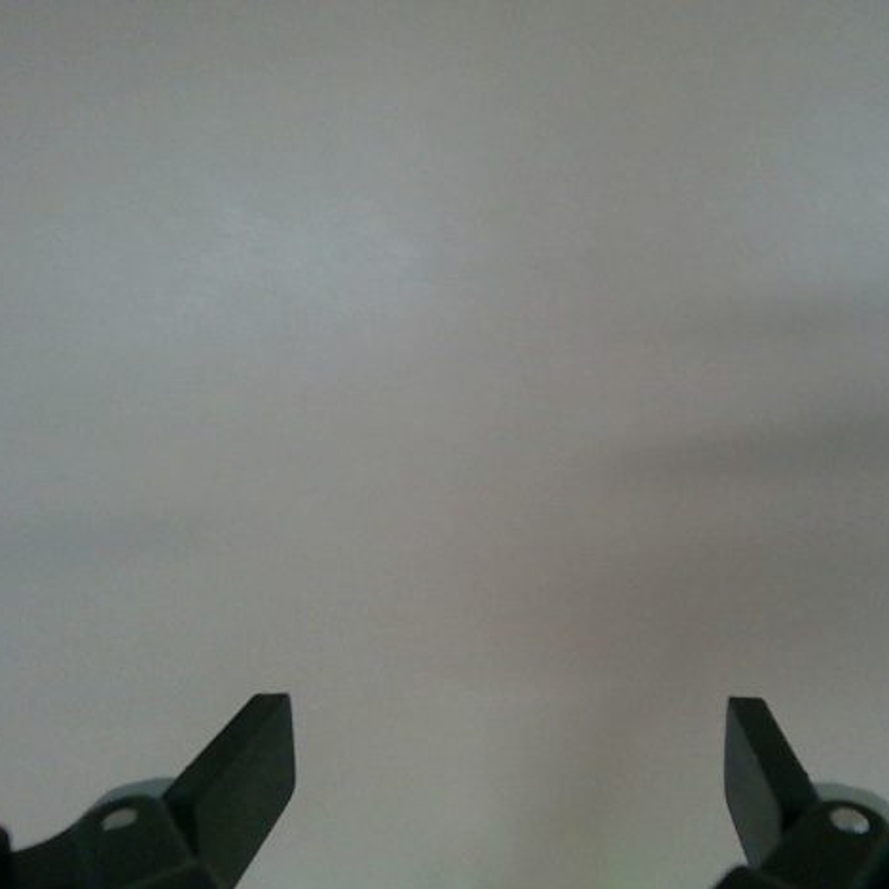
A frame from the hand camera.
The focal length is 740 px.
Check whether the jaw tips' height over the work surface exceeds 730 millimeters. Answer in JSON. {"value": false}
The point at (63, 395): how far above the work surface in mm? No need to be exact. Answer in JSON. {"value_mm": 0}
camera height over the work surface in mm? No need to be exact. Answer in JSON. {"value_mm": 571}
